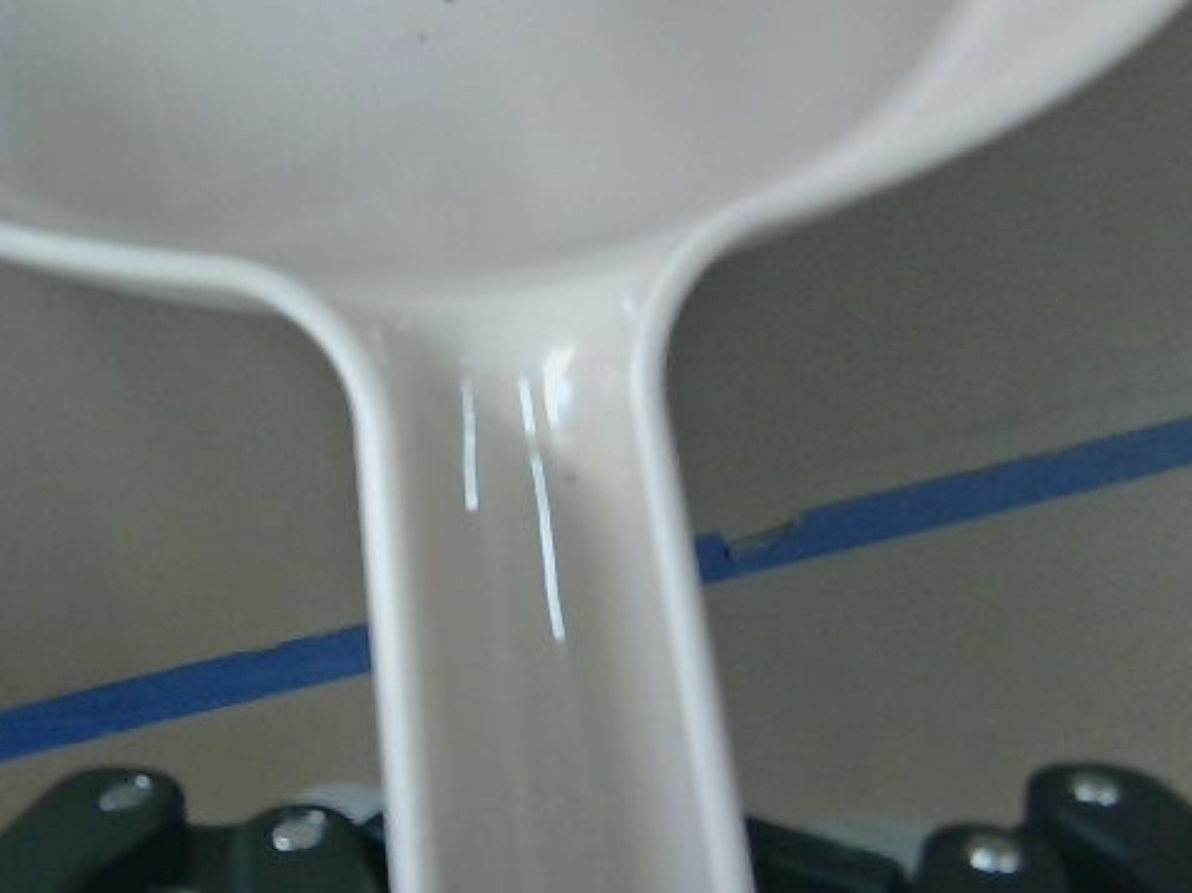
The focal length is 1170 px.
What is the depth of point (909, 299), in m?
0.23
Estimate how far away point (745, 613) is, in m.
0.23
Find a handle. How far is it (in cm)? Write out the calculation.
Pixel: (571, 869)
Opposite edges: (382, 716), (707, 666)
Span in pixels = sqrt((707 - 382)^2 + (716 - 666)^2) = 329 px
True span: about 3.3 cm
Depth = focal length * true span / span in pixels = 1170 * 3.3 / 329 = 11.7 cm
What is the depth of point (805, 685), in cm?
23.4
